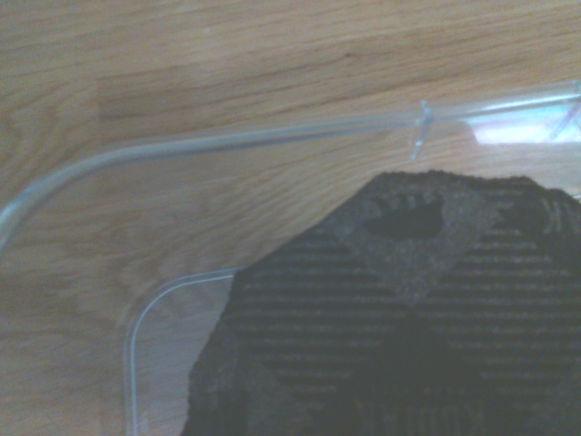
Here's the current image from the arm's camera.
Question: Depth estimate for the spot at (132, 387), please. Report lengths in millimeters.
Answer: I'd estimate 180 millimeters.

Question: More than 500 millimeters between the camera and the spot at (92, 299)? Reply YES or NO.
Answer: NO

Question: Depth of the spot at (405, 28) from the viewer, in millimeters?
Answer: 221 millimeters from the camera.

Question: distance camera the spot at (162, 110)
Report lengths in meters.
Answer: Approximately 0.207 meters.

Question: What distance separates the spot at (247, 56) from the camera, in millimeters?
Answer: I'd estimate 215 millimeters.

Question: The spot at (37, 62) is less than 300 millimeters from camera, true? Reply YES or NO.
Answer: YES

